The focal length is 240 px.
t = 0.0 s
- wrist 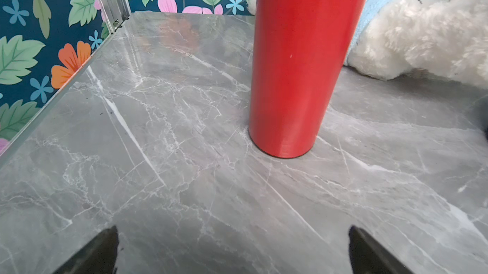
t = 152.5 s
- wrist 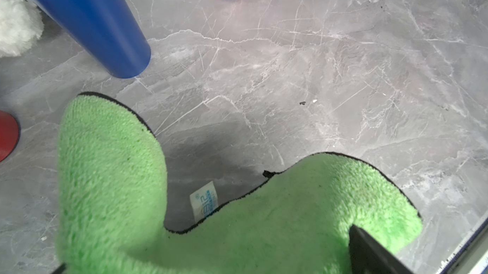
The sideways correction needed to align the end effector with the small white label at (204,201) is 4 cm to the left.
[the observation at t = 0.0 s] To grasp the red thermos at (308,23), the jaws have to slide right.
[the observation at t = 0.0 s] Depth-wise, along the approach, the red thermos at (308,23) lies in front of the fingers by 7 cm.
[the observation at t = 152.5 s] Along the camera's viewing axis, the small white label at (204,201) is 28 cm out.
